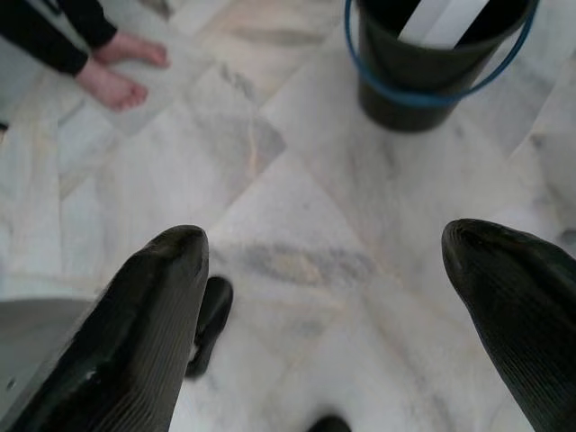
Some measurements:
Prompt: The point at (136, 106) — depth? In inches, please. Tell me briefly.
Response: Along the camera's viewing axis, the point at (136, 106) is 36.8 in out.

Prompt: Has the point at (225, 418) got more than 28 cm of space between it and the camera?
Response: Yes.

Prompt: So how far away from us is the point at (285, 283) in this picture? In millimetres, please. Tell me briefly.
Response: The point at (285, 283) appears at a camera distance of 738 mm.

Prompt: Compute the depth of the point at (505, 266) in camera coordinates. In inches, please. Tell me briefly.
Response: The depth of the point at (505, 266) is 2.9 in.

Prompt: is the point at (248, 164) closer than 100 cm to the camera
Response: Yes.

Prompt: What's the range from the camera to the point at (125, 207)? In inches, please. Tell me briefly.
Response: Relative to the camera, the point at (125, 207) sits at a depth of 33.2 in.

